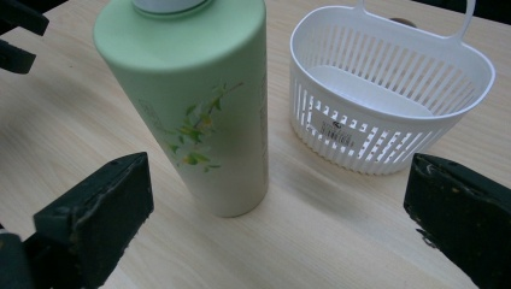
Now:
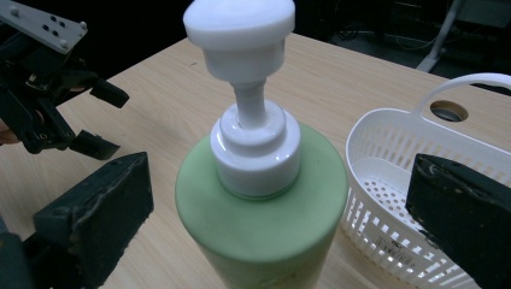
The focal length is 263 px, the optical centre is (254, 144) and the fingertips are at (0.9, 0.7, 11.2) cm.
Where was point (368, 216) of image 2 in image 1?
[312, 101]
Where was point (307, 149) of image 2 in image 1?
out of view
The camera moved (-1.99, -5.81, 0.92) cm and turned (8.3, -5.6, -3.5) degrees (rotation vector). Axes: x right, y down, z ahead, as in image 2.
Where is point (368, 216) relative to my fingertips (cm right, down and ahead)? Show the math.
Match in image 1: (312, 101)
Lens distortion: small
Without the rotation = (312, 101) rotated by (-8.3, 5.6, 3.5) degrees = (340, 143)
Parallax in y = 143 - 216 = -73 px
Pixels from centre = 143 - 144 = -1 px
Depth = (focal length * move down - pixels from centre * move ahead) / parallax = (263 * (-5.81) - (-1) * 0.92) / (-73) = (-1528.03 - (-0.92)) / (-73) = -1527.11 / (-73) = 20.9 cm
Right of the camera = (x - centre x) * depth / focal length = (368 - 254) * 20.9 / 263 = 9.1 cm
Down from the camera = (y - centre y) * depth / focal length = (216 - 144) * 20.9 / 263 = 5.7 cm
From the fingertips = (right, down, depth) - fingertips = (9.1, 5.7, 20.9) - (0.9, 0.7, 11.2) = (8.2, 5.0, 9.7) cm
Between the fingers? no
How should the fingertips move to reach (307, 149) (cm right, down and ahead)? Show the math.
Match in image 1: out of view, so can't triangulate
Depth by eye ≈ 11.9 cm
Right of the camera = (x - centre x) * depth / focal length = (307 - 254) * 11.9 / 263 = 2.4 cm
Down from the camera = (y - centre y) * depth / focal length = (149 - 144) * 11.9 / 263 = 0.2 cm
From the fingertips = (right, down, depth) - fingertips = (2.4, 0.2, 11.9) - (0.9, 0.7, 11.2) = (1.5, -0.5, 0.7) cm
Between the fingers? maybe
